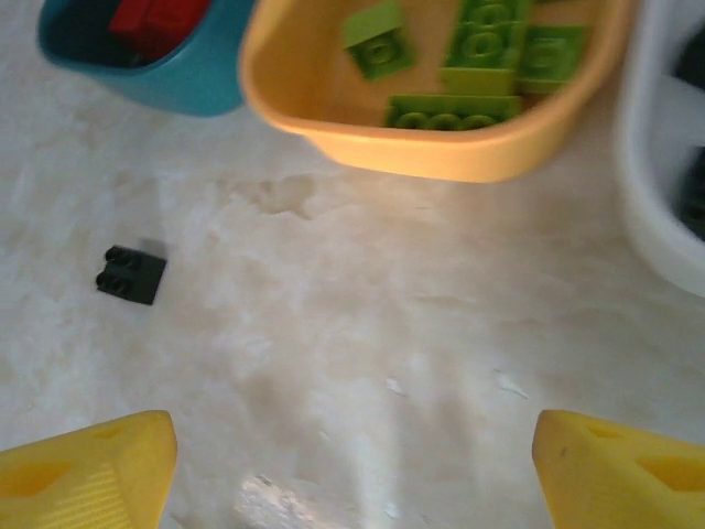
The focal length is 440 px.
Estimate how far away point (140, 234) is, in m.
0.30
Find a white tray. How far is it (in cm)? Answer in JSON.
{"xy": [662, 120], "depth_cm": 19.1}
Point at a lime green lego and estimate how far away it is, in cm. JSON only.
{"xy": [376, 38], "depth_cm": 23.0}
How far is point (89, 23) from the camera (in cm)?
31.5
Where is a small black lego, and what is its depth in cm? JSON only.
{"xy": [130, 276], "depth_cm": 26.5}
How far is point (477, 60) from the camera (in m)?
0.19
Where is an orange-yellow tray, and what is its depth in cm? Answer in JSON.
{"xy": [304, 85], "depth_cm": 24.7}
